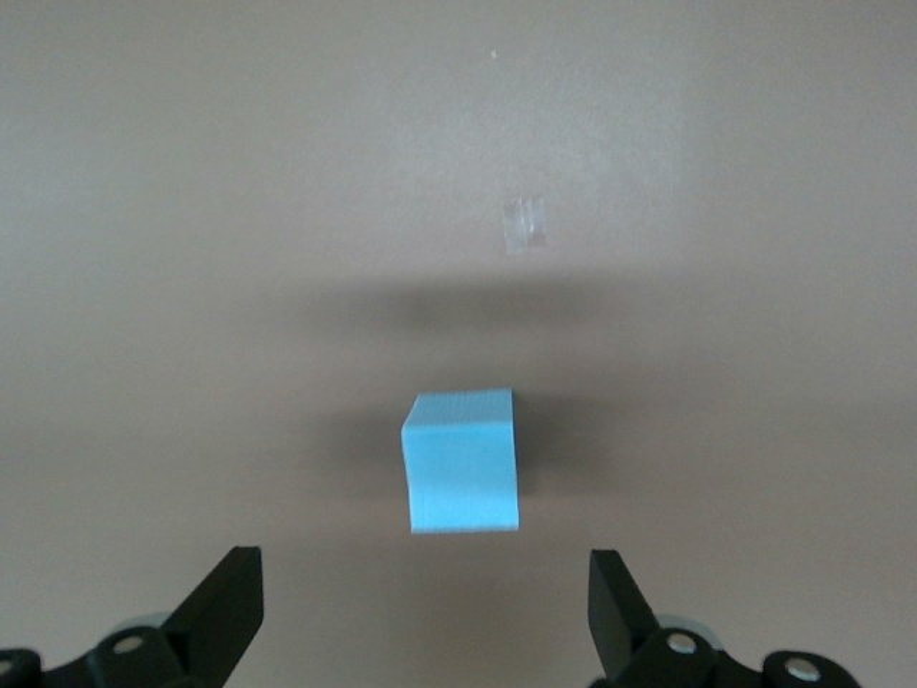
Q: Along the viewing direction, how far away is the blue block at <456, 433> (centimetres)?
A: 29.2 centimetres.
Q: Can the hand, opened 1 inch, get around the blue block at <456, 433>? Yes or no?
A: No.
